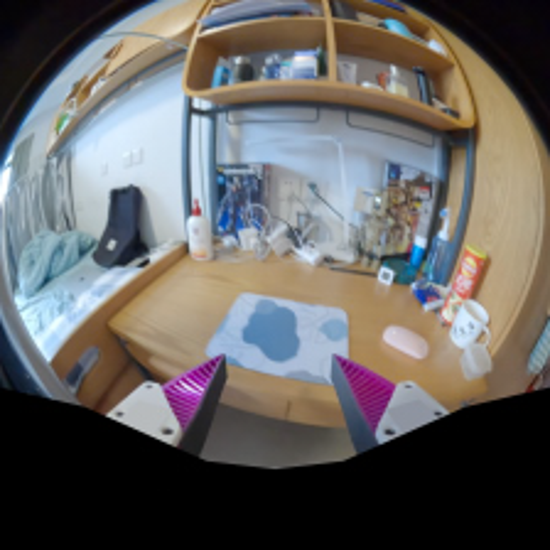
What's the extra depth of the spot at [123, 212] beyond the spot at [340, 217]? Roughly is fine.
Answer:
18 cm
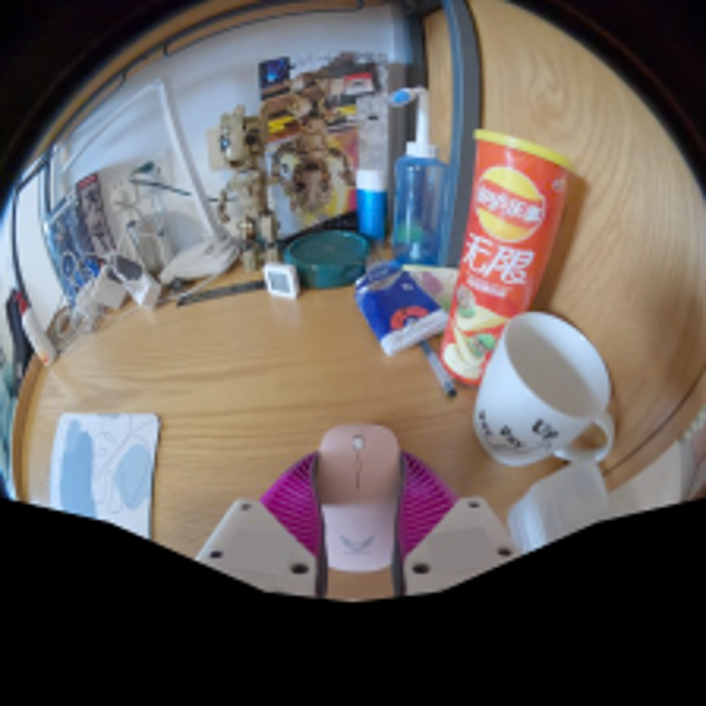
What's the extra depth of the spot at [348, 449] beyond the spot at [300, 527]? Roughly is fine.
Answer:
6 cm
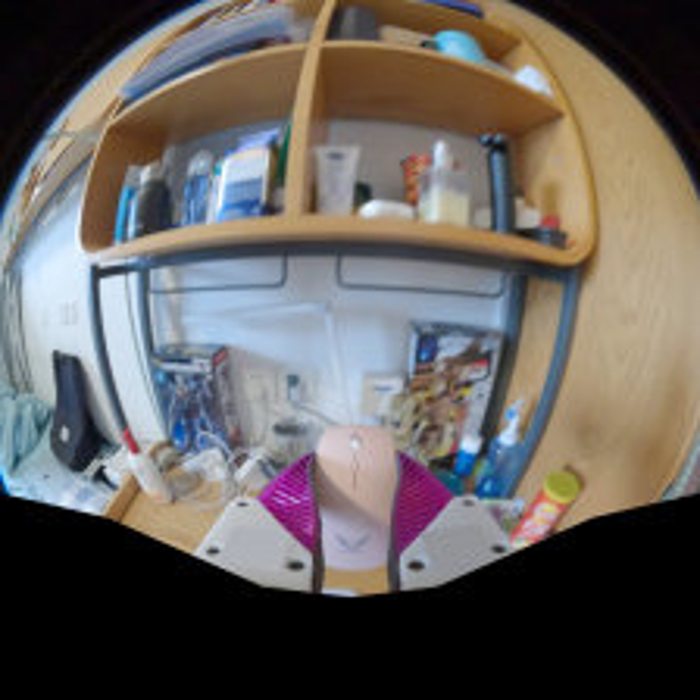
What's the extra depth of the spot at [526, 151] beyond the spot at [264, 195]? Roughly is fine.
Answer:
7 cm
